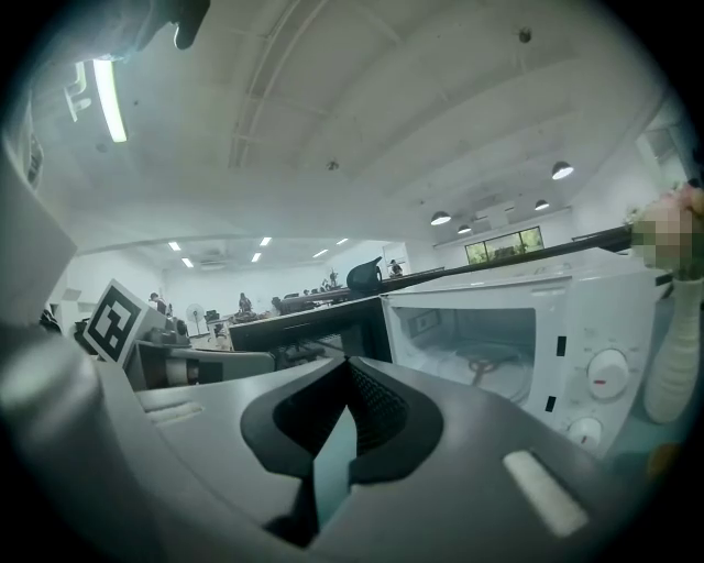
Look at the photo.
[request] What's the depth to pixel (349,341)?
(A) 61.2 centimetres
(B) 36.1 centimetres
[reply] B
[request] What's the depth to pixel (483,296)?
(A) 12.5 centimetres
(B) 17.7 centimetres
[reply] B
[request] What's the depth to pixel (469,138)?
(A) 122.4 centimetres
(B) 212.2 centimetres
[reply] B
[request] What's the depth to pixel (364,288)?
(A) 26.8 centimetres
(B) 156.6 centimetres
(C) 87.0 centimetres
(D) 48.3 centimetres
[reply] C
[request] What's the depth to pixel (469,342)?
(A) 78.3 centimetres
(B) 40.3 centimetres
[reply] B
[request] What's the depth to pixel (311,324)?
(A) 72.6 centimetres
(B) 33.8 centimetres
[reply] B
